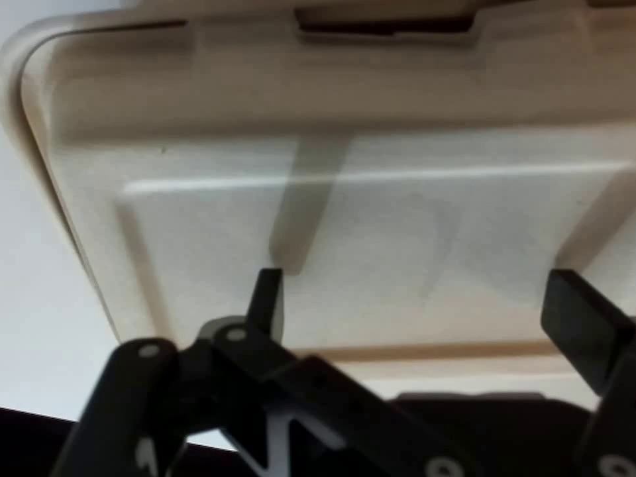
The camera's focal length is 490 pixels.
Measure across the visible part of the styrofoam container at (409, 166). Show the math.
Actual size ~ 12.5 cm
Opposite edges: (368, 36), (375, 376)
Size in pixels = sqrt((375 - 368)**2 + (376 - 36)**2) = 340 px
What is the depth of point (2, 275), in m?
0.255
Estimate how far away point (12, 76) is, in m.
0.173
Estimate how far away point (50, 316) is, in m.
0.275
